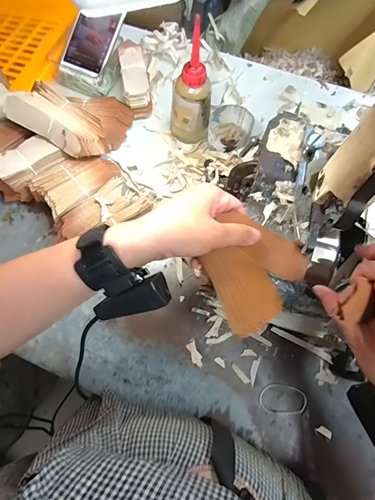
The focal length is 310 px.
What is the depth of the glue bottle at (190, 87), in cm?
43.7
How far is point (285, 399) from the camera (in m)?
0.400
